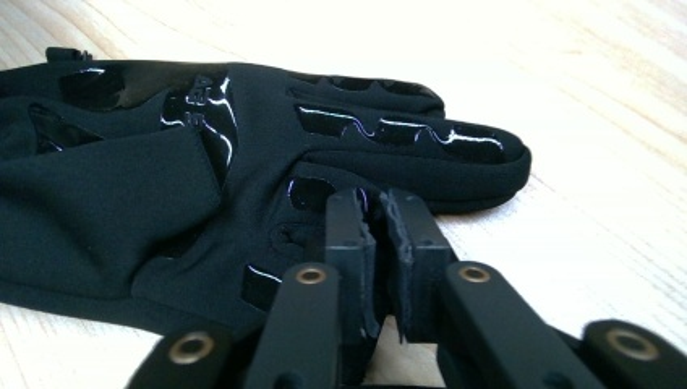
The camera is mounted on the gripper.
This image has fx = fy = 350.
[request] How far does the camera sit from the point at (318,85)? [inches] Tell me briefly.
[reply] The depth of the point at (318,85) is 4.0 inches.
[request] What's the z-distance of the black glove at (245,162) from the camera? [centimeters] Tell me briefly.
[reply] Seen from the camera, the black glove at (245,162) lies at a depth of 9.3 centimeters.
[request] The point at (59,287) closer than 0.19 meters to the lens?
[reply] Yes.
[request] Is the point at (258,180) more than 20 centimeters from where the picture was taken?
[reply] No.
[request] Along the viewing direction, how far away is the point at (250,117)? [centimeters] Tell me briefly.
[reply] The point at (250,117) is at a depth of 9.7 centimeters.
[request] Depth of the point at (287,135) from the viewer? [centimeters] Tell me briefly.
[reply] From the viewpoint of this photo, the point at (287,135) is 9.5 centimeters away.
